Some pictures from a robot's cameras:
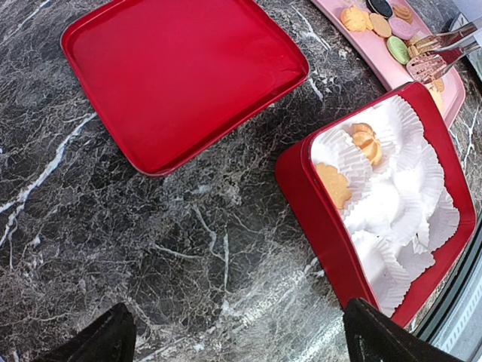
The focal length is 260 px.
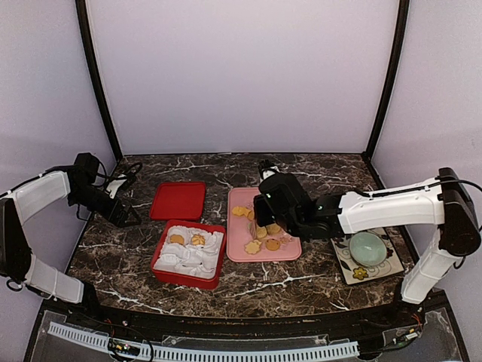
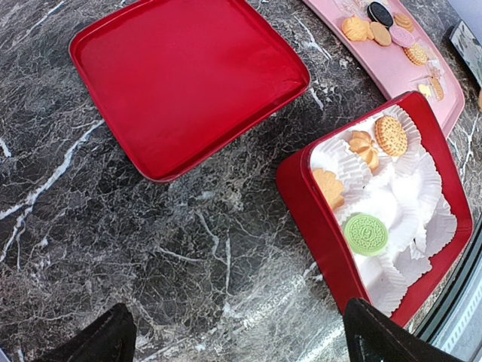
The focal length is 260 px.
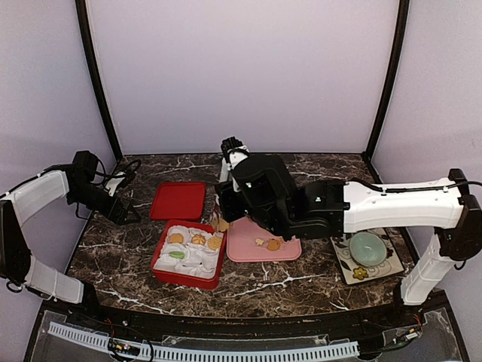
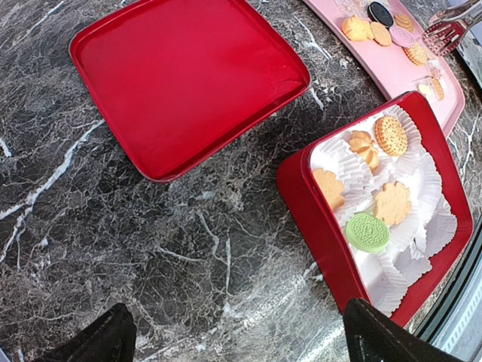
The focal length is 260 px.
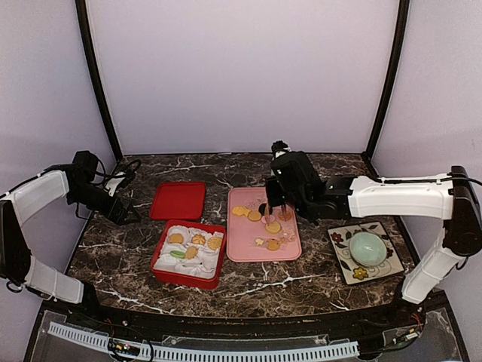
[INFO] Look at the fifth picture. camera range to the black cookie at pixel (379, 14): 28.5 cm
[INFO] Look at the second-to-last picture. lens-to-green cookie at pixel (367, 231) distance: 21.5 cm
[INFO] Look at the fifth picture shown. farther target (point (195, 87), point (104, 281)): point (195, 87)
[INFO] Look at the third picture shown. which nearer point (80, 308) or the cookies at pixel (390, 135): point (80, 308)
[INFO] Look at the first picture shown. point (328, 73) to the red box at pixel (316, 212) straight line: 15.9 cm
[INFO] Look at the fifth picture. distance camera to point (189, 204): 20.8 cm
